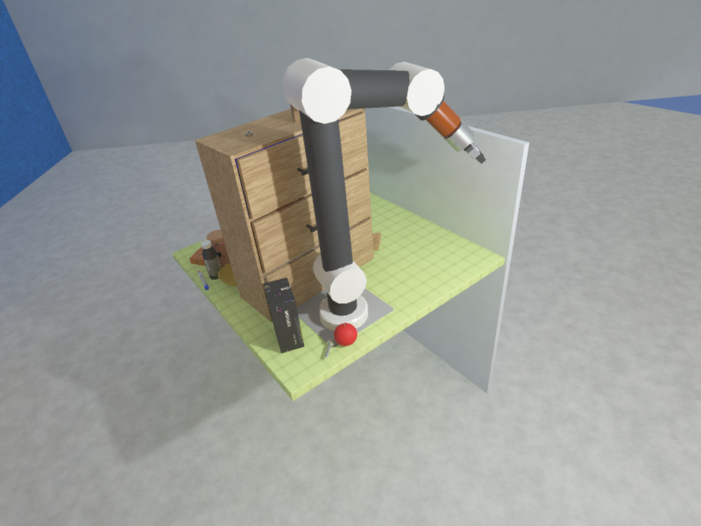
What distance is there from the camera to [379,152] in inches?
67.36

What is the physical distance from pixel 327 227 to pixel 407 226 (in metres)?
0.637

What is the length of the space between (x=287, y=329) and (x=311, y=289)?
0.210m

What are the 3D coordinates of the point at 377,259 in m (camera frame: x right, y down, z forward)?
(0.088, -0.010, 1.470)

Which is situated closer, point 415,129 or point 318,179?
point 318,179

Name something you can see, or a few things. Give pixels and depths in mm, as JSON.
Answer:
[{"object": "bottle", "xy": [210, 259], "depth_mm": 1409}, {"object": "box", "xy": [284, 315], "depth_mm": 1095}]

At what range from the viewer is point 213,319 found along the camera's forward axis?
2.306 meters

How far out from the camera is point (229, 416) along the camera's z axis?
1810 millimetres

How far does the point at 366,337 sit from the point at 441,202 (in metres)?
0.612

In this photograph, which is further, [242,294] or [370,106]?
[242,294]

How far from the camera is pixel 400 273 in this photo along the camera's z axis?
140.2 cm

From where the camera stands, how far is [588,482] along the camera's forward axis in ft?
4.868

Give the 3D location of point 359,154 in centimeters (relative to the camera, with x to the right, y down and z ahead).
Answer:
(2.5, -29.9, 123.1)

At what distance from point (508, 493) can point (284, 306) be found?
1.028m

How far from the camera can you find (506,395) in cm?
178.6

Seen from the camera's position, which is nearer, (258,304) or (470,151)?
(470,151)

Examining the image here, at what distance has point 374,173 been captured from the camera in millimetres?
1794

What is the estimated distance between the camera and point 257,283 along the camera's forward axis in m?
1.207
